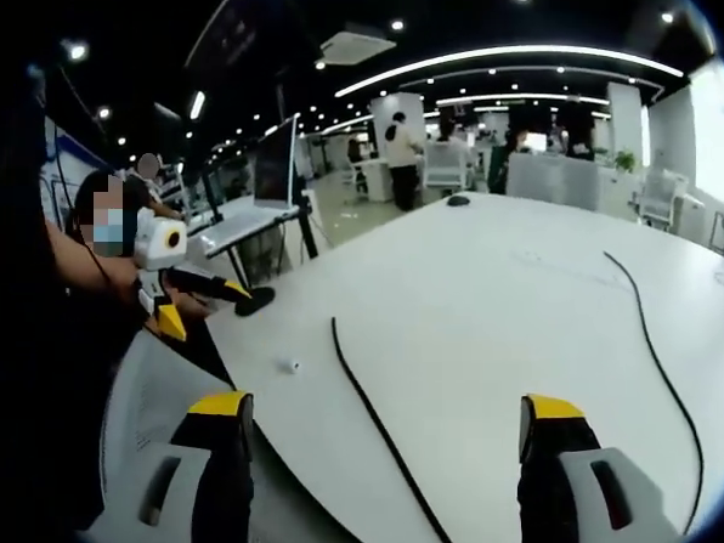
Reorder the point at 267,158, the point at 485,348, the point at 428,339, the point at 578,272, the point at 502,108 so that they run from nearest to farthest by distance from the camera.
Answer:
the point at 485,348 < the point at 428,339 < the point at 578,272 < the point at 267,158 < the point at 502,108

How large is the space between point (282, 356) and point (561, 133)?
3701 millimetres

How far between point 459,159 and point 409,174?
0.906 meters

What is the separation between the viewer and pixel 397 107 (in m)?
4.973

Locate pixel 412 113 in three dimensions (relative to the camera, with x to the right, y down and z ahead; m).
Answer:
(1.117, -3.676, 5.083)

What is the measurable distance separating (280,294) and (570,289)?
1.988 feet

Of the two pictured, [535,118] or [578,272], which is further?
[535,118]

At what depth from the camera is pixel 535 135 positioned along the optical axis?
2.440 meters

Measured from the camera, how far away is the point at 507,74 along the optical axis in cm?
369.7

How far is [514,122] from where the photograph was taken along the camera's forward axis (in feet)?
8.519

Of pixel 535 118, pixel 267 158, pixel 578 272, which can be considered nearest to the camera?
pixel 578 272

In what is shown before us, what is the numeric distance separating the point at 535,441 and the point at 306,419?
10.69 inches

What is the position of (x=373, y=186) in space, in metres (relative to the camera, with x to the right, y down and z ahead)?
(0.185, -1.435, 4.177)

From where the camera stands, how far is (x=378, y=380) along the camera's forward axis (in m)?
0.307

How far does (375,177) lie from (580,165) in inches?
140.12

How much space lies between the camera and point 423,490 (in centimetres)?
16.8

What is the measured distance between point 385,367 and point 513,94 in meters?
6.334

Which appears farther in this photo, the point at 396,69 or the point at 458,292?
the point at 396,69

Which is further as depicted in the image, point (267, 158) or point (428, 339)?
point (267, 158)

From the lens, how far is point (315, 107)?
194.98 inches

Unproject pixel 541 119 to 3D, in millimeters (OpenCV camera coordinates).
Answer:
(2315, -2025, 2325)

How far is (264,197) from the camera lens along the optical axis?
759 mm

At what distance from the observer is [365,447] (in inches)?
8.85
